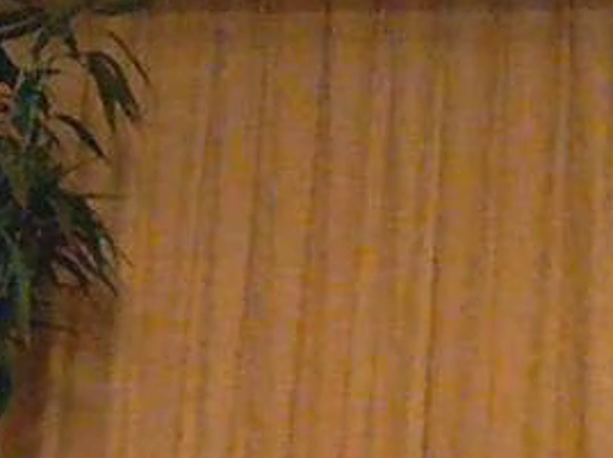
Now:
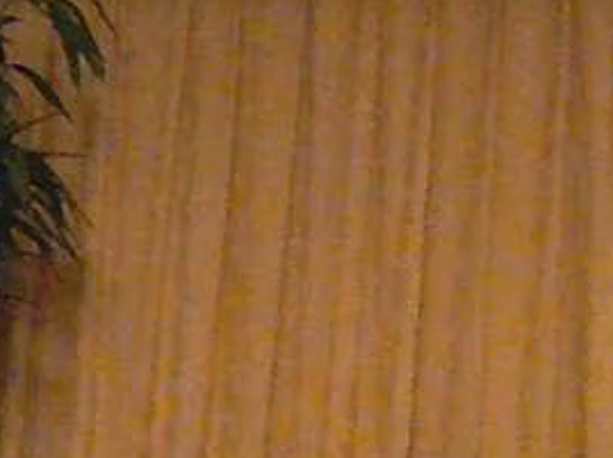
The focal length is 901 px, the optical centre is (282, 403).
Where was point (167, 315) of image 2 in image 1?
[195, 342]
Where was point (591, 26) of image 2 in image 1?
[588, 72]
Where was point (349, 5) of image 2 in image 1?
[363, 54]
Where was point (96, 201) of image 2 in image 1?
[130, 237]
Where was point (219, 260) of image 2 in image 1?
[243, 291]
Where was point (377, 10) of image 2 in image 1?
[389, 58]
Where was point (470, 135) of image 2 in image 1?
[477, 173]
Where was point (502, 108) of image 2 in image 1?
[506, 148]
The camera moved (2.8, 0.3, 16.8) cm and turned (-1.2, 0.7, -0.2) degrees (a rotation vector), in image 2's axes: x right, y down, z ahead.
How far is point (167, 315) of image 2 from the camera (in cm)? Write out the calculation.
Match in image 1: (195, 342)
Lens distortion: small
Corrected for the turn = (195, 342) rotated by (1.2, -0.7, 0.2) degrees = (184, 323)
Disparity in x = 184 − 167 = 17 px
Pixels from centre = 184 − 282 = -98 px
Depth = (focal length × move right − pixels from centre × move ahead) / disparity = (901 × 2.8 − (-98) × 16.8) / 17 = (2522.8 − (-1646.4)) / 17 = 4169.2 / 17 = 245.2 cm
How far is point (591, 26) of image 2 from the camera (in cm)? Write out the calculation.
Match in image 1: (588, 72)
Lens distortion: small
Corrected for the turn = (588, 72) rotated by (1.2, -0.7, 0.2) degrees = (579, 53)
Disparity in y = 53 − 26 = 27 px
Pixels from centre = 53 − 403 = -350 px
Depth = (focal length × move down − pixels from centre × move ahead) / disparity = (901 × 0.3 − (-350) × 16.8) / 27 = (270.3 − (-5880)) / 27 = 6150.3 / 27 = 227.8 cm
